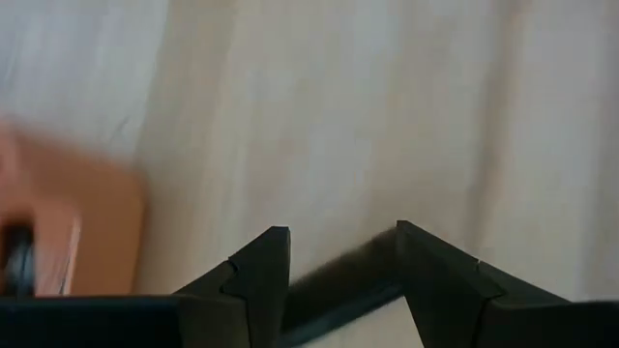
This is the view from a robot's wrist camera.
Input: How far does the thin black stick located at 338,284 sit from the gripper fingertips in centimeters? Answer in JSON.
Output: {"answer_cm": 5.6}
